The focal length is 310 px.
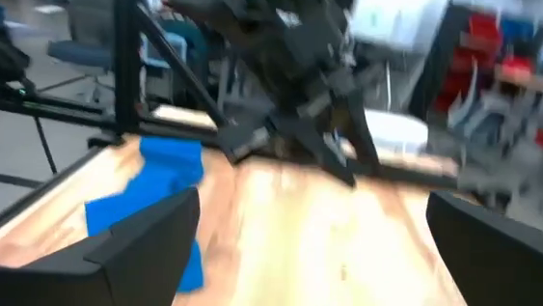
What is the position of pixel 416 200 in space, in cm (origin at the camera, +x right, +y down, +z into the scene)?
(27.9, 9.1, 58.9)

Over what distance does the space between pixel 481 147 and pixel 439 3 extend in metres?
1.98

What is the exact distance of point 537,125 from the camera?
2868 mm

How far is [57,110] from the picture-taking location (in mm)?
620

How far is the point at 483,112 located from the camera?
301.1cm

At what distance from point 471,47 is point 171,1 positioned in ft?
14.30

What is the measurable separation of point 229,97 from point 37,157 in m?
1.36

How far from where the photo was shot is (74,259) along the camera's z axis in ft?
0.20

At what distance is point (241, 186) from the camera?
1.723 feet

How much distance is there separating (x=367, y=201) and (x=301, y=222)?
0.16 metres

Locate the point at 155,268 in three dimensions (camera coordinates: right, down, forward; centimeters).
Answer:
(-2.8, 2.8, 7.8)

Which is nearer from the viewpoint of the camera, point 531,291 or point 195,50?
point 531,291

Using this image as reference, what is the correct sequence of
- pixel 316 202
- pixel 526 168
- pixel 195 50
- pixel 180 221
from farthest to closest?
1. pixel 526 168
2. pixel 195 50
3. pixel 316 202
4. pixel 180 221

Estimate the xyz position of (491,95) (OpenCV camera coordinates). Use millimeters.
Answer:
(2437, -641, 3317)

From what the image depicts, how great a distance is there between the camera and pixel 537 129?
2.86 metres

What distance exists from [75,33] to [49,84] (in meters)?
0.49

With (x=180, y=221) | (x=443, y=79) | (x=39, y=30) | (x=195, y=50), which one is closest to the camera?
(x=180, y=221)

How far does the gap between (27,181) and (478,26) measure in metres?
4.56

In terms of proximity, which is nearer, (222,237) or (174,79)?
(222,237)

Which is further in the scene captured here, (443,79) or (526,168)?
(443,79)

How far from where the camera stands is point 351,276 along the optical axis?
386 millimetres

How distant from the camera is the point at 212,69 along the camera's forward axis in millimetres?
2444

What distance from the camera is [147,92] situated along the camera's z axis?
99.06 inches
